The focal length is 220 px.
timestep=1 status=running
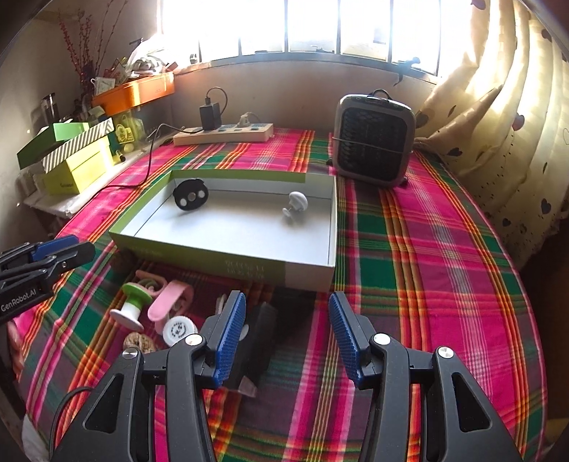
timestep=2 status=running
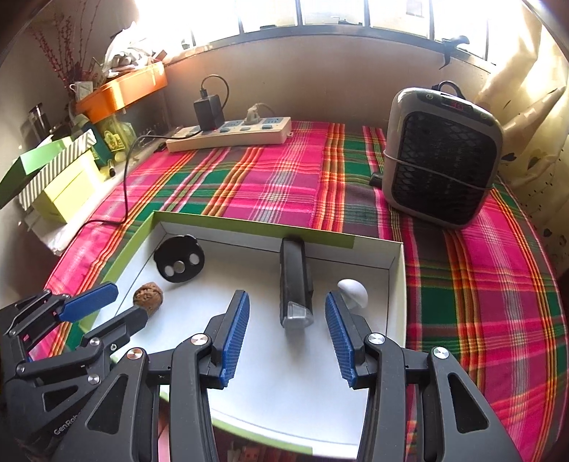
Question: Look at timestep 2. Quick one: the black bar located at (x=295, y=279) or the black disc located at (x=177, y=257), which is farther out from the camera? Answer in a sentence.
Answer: That would be the black disc.

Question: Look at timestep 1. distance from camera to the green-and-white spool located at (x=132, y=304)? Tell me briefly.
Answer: Around 0.150 m.

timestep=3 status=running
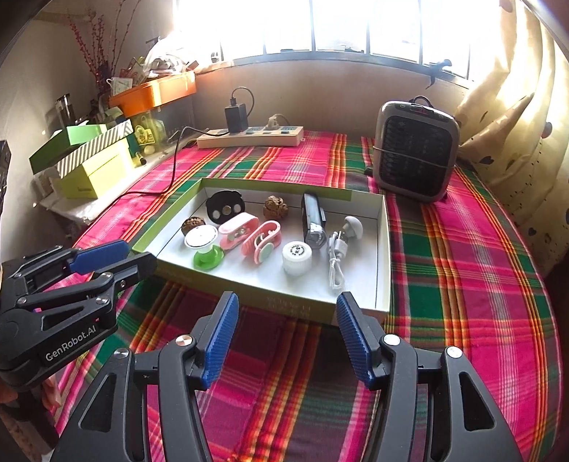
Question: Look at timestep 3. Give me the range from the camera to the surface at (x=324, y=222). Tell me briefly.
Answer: About 0.229 m from the camera.

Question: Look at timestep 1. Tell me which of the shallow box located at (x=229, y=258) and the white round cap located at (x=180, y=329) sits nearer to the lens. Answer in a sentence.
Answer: The white round cap is the nearer one.

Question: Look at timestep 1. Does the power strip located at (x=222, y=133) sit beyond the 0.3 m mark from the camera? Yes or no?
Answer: Yes

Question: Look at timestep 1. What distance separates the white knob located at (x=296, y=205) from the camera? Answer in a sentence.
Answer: The camera is 0.258 m from the white knob located at (x=296, y=205).

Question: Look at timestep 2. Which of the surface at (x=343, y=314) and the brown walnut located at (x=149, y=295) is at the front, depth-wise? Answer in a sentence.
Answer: The surface at (x=343, y=314) is nearer.

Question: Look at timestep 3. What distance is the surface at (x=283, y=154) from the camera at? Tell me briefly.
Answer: 0.422 m or so.

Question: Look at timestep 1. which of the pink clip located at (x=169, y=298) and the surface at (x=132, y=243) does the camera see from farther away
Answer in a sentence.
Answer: The surface at (x=132, y=243) sits farther back.

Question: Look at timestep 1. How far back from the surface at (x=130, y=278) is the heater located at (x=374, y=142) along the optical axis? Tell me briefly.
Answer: Close to 0.083 m.

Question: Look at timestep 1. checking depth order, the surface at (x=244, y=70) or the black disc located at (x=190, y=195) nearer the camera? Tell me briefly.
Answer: Going with the black disc located at (x=190, y=195).

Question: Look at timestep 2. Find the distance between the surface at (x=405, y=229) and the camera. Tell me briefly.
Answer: Approximately 0.208 m.

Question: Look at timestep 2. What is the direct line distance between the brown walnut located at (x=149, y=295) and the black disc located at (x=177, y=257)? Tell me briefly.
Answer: approx 0.042 m

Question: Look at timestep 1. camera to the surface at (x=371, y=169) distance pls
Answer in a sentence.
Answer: That's 0.304 m.

